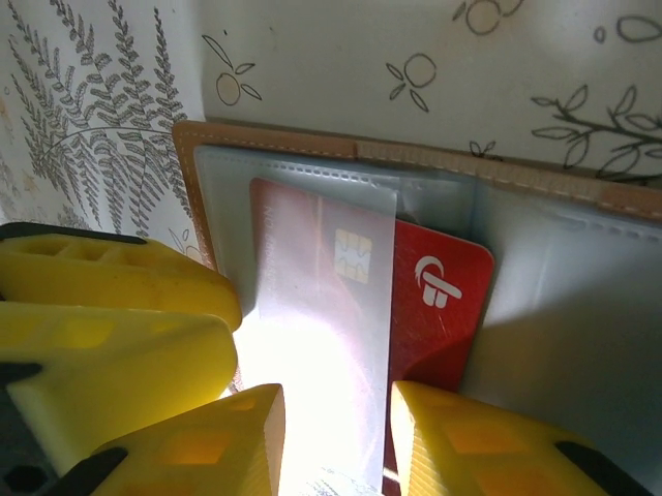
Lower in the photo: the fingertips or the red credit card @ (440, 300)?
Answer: The fingertips.
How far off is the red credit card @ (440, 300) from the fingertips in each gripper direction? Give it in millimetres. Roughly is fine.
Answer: 20 millimetres to the right, 27 millimetres up, 0 millimetres forward.
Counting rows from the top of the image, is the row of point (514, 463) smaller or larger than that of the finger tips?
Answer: Larger.
